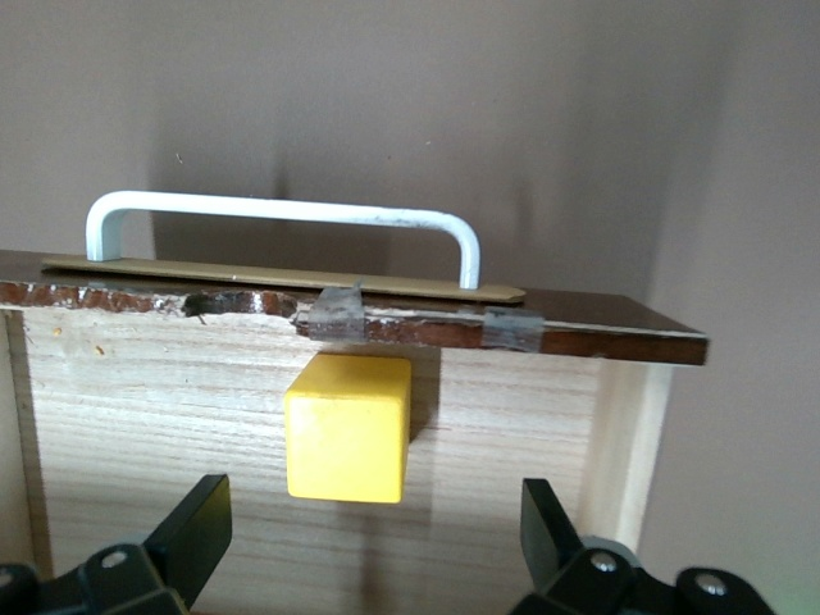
If a vertical crop line were drawn between the white handle and the yellow block at pixel <346, 402>, which side, left or right, should you keep to retain the yellow block at pixel <346, 402>?
a) left b) right

b

If the white handle were pulled directly toward the yellow block at pixel <346, 402>, would it move to the left or right in the image?
a) left b) right

b

If the picture were mirrored top-to-bottom, would the yellow block at pixel <346, 402> then sit nearer the top edge than the white handle?
a) no b) yes

b

